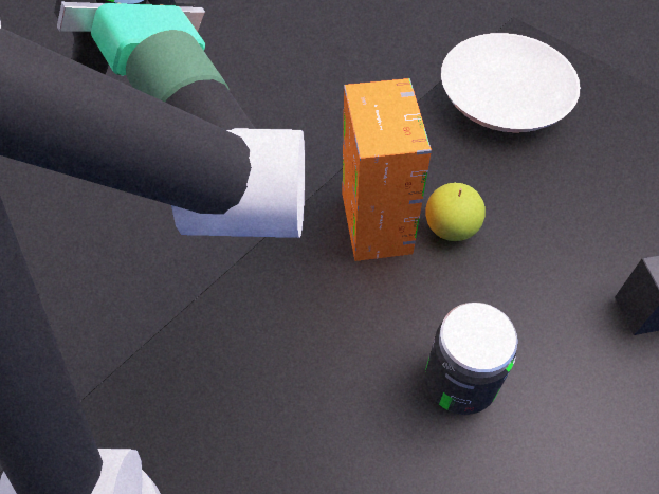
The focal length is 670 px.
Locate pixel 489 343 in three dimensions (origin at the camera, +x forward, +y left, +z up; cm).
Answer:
(54.0, -12.9, -7.8)

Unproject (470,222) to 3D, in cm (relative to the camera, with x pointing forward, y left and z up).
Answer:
(67.1, -14.2, 2.5)

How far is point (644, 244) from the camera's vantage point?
0.707 meters

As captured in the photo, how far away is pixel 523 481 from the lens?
0.576m

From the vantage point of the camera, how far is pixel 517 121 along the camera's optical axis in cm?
80.0

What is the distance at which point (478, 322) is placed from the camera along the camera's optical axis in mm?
550

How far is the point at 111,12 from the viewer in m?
0.469

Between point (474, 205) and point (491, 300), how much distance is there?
0.097 metres

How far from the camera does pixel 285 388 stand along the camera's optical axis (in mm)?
623

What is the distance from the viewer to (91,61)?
1.829ft

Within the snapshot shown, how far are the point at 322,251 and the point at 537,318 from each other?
0.750ft

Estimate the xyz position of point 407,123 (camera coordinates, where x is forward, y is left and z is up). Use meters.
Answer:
(0.581, -0.069, 0.108)

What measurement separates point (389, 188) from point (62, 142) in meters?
0.341

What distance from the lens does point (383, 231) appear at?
0.657m

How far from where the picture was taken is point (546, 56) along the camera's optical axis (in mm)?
826
